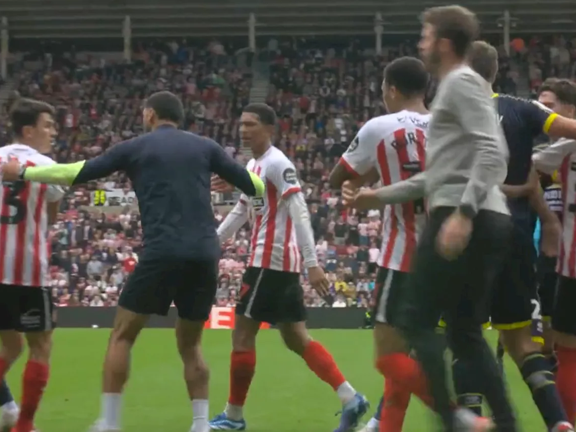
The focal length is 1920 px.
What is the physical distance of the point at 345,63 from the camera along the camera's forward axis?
6162 centimetres

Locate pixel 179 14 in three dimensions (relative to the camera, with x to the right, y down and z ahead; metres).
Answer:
(-3.34, -6.21, 59.27)

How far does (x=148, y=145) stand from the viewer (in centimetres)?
1033

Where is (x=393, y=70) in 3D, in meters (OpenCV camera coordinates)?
(0.53, -0.73, 9.67)

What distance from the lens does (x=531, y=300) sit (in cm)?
977

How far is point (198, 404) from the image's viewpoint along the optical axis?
35.6 feet

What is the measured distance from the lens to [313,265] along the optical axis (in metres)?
11.8

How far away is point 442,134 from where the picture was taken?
7825 mm

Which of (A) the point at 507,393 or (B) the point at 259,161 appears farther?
(B) the point at 259,161

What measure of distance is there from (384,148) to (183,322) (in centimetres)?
188

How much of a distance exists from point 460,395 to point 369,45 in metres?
54.9

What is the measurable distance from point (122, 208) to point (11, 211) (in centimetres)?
3565

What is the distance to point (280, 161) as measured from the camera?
12407 millimetres

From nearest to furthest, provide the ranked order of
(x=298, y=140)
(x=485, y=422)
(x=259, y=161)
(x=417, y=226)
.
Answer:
(x=485, y=422) < (x=417, y=226) < (x=259, y=161) < (x=298, y=140)

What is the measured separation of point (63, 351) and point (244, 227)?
19039 millimetres

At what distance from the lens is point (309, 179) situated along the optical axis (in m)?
49.8

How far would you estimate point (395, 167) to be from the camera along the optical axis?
9.58 meters

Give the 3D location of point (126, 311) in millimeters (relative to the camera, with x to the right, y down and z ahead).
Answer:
(-856, 509, 10176)

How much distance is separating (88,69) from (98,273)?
21.2m

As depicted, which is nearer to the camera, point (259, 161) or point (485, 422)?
point (485, 422)

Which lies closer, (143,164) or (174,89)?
(143,164)

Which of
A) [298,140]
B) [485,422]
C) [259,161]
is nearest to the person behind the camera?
[485,422]

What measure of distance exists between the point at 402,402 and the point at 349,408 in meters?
2.71
